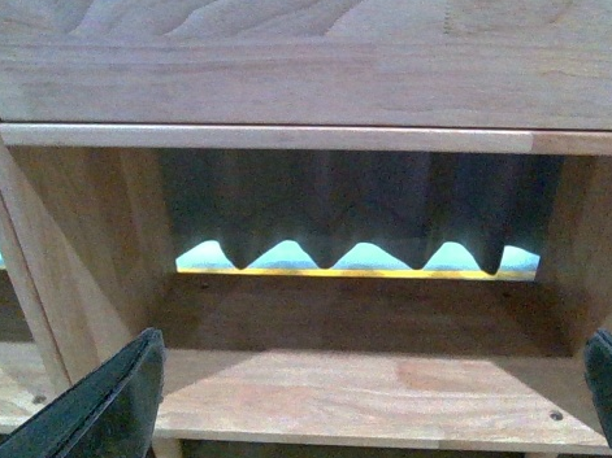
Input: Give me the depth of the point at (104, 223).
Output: 54.6 cm
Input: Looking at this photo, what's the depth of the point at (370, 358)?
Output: 67.0 cm
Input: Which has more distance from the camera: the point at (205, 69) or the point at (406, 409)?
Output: the point at (406, 409)
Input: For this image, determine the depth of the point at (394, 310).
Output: 75.8 cm
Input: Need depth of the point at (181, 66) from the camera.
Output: 35.8 cm
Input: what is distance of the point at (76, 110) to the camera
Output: 38.5 cm
